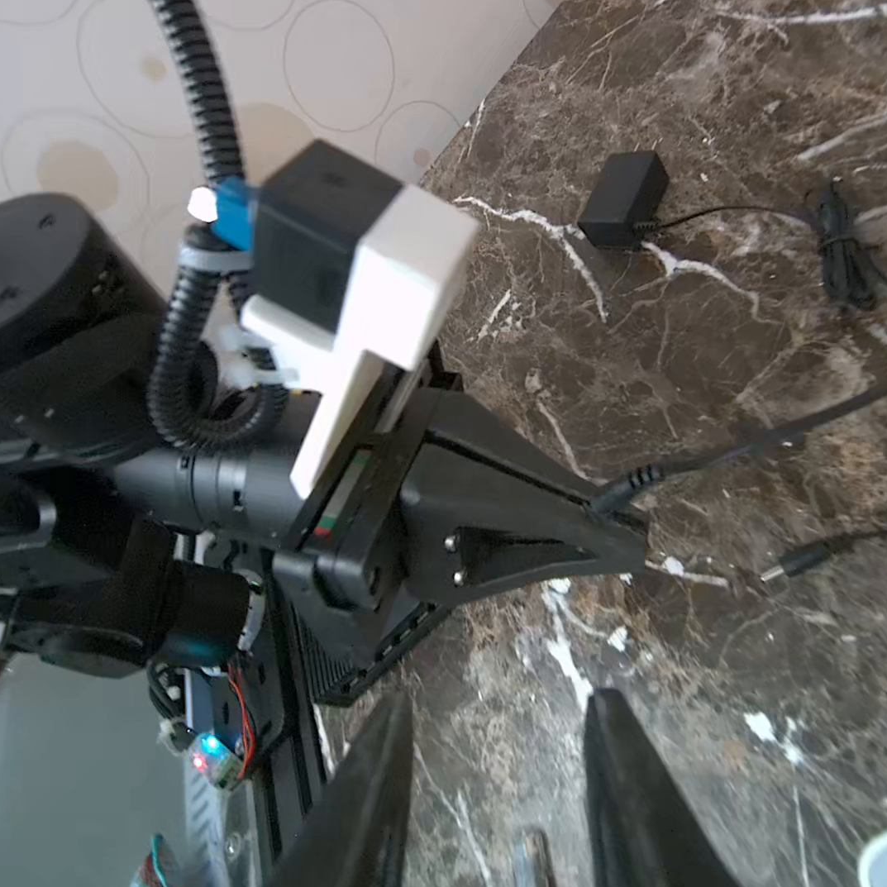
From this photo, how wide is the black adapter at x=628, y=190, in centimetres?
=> 3.9 centimetres.
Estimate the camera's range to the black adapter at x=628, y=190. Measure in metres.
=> 0.321 metres.
